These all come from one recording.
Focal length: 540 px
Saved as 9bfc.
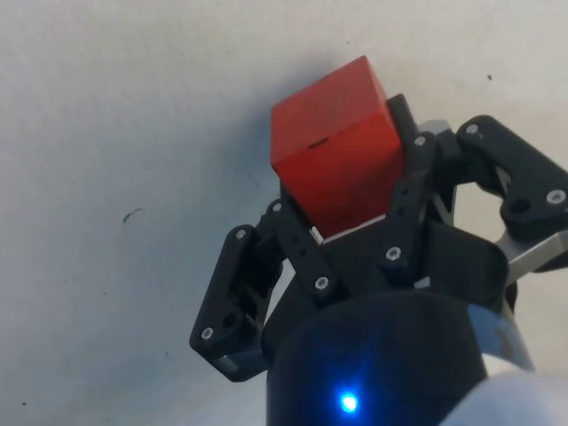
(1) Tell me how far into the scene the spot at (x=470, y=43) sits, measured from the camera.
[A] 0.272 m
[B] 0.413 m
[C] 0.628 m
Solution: A
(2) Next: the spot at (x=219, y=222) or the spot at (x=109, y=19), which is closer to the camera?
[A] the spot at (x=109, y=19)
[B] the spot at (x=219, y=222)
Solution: A
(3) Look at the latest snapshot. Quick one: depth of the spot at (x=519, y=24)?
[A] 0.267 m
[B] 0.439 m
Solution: A
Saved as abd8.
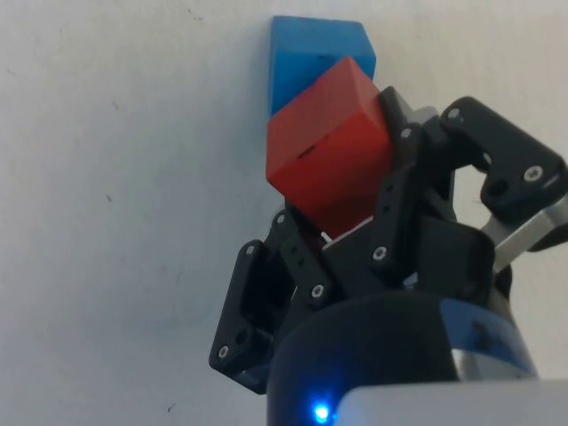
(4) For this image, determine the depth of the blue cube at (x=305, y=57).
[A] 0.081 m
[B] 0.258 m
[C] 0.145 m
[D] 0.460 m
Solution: B
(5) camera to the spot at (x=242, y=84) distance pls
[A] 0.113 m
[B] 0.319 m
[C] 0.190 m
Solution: B
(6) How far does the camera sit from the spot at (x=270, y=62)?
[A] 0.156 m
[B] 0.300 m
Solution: B
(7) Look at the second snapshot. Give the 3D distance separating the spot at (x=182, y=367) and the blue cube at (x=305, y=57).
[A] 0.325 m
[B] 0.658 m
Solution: A
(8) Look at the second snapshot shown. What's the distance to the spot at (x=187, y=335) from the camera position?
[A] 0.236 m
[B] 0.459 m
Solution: B
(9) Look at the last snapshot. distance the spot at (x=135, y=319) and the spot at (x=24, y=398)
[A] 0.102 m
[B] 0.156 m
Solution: B
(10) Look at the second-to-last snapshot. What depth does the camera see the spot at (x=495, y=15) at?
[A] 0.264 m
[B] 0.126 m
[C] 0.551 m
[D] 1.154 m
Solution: A
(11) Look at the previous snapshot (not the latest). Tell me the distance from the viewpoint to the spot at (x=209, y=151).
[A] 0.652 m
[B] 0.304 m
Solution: B
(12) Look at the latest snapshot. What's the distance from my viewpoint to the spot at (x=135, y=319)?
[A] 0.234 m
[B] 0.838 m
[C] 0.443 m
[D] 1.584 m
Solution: C
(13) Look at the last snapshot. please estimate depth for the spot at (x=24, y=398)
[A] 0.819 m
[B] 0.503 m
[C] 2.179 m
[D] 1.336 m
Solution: B
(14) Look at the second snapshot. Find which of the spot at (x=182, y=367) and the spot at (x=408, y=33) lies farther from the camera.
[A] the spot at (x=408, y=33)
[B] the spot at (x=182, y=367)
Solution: B
